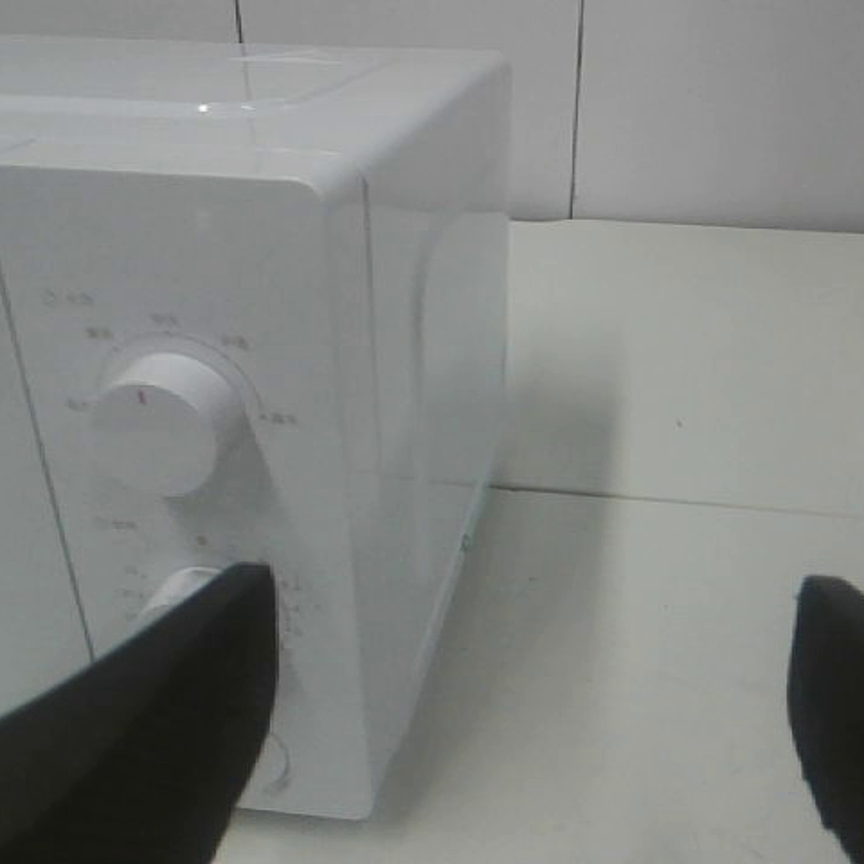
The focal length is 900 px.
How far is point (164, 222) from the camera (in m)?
0.233
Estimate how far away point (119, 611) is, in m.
0.294
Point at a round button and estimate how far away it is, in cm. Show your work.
Position in the image: (170, 414)
Edge pixels: (122, 480), (206, 366)
Size in the image = sqrt((206 - 122)^2 + (480 - 366)^2) = 142 px
Actual size ≈ 4.0 cm
Distance = focal length * actual size / size in the image = 900 * 4.0 / 142 = 25.4 cm
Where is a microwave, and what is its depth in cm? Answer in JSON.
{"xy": [238, 247], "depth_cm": 23.5}
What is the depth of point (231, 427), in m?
0.250
